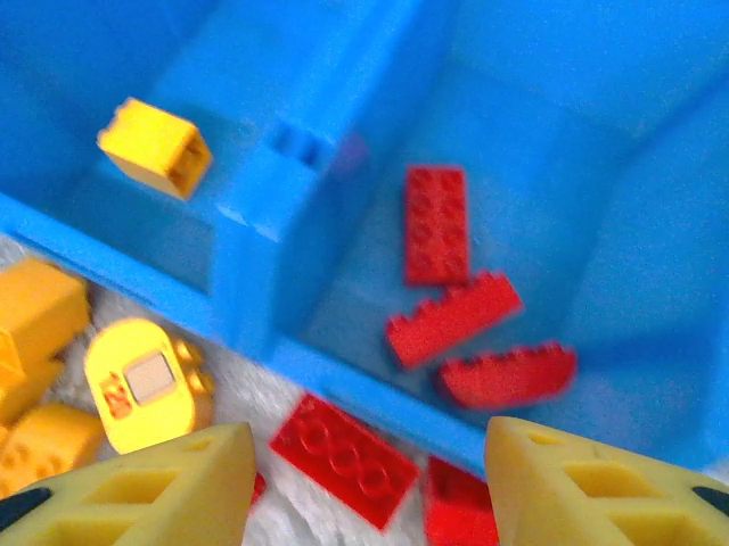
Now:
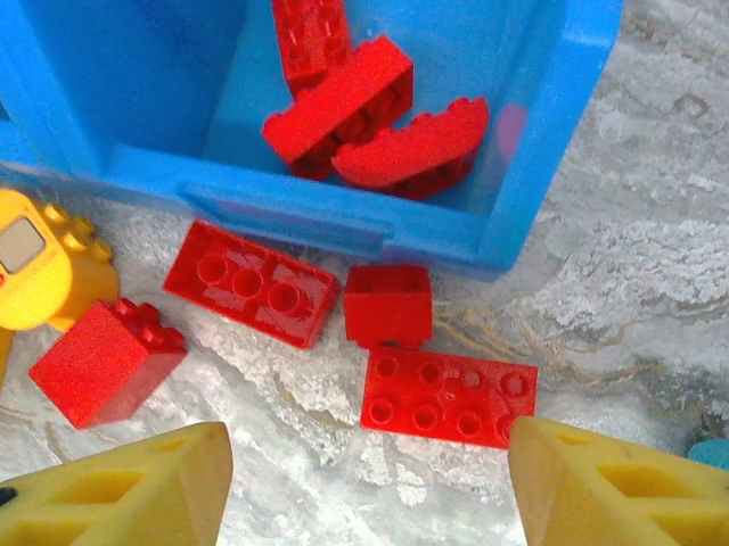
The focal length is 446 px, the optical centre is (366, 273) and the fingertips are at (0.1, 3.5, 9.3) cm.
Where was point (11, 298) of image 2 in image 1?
[133, 428]
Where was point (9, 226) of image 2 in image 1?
[146, 360]
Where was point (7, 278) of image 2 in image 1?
[134, 408]
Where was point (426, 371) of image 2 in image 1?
out of view
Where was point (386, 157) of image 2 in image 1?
[486, 384]
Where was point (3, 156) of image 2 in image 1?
[176, 317]
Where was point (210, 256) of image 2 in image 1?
[313, 424]
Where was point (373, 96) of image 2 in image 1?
[484, 326]
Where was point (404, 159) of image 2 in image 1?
[500, 390]
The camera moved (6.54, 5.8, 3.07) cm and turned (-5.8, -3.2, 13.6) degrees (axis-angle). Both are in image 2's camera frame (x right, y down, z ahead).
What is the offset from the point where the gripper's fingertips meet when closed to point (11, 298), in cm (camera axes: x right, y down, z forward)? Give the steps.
Match in image 1: (133, 428)
Lens distortion: small
Corrected for the turn = (133, 428) rotated by (5.8, 3.2, -13.6) degrees = (206, 420)
Shift in x = 206 - 11 = 195 px
Pixels from centre = 206 - 366 = -160 px
Depth = (focal length * move right - pixels from centre * move ahead) / shift = (446 * 6.54 - (-160) * 3.07) / 195 = (2916.84 - (-491.2)) / 195 = 3408.04 / 195 = 17.5 cm
Right of the camera ≈ -14.1 cm
Down from the camera ≈ 1.0 cm
From the fingertips = (right, down, depth) - fingertips = (-14.1, 1.0, 17.5) - (0.1, 3.5, 9.3) = (-14.2, -2.5, 8.2) cm
Between the fingers? no
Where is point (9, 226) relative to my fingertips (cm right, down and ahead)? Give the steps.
Match in image 1: (146, 360)
Lens distortion: small
Corrected for the turn = (146, 360) rotated by (5.8, 3.2, -13.6) degrees = (200, 357)
Shift in x = 200 - 9 = 191 px
Pixels from centre = 200 - 366 = -166 px
Depth = (focal length * move right - pixels from centre * move ahead) / shift = (446 * 6.54 - (-166) * 3.07) / 191 = (2916.84 - (-509.62)) / 191 = 3426.46 / 191 = 17.9 cm
Right of the camera ≈ -14.5 cm
Down from the camera ≈ -1.9 cm
From the fingertips = (right, down, depth) - fingertips = (-14.5, -1.9, 17.9) - (0.1, 3.5, 9.3) = (-14.6, -5.4, 8.6) cm
Between the fingers? no
